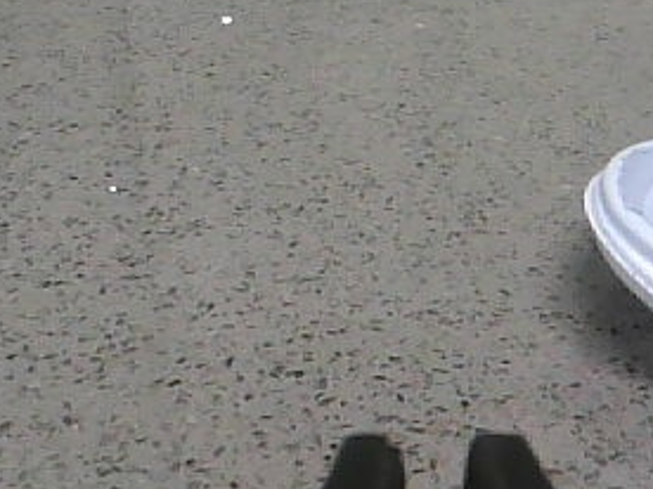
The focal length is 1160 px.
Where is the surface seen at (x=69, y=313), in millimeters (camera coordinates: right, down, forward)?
(-58, 15, 274)

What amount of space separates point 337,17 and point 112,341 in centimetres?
22.0

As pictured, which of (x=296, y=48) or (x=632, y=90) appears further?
(x=296, y=48)

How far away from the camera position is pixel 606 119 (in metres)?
0.372

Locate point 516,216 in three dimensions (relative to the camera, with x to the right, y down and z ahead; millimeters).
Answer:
(52, -8, 315)

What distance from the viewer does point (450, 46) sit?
42.5 centimetres

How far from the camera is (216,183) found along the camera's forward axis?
32.9 centimetres

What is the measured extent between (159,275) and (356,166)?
77 millimetres

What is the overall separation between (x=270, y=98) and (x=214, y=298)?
0.391 feet

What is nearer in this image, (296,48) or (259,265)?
(259,265)

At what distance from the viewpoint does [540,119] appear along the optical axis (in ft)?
1.216

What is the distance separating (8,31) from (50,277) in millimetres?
170

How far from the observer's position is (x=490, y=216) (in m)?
0.315

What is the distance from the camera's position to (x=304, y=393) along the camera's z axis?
248 millimetres

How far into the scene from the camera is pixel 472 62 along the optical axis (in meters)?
0.411

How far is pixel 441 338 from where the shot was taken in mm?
265

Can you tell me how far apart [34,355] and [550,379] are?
111mm

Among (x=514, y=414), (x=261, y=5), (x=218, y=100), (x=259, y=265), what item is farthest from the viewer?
(x=261, y=5)

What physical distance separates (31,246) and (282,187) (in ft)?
0.225

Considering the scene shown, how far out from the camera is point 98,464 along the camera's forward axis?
230mm

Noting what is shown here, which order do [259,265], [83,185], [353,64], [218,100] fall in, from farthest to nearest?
1. [353,64]
2. [218,100]
3. [83,185]
4. [259,265]

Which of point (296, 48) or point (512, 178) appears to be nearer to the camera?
point (512, 178)

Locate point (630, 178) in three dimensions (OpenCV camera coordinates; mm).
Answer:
(72, -16, 269)
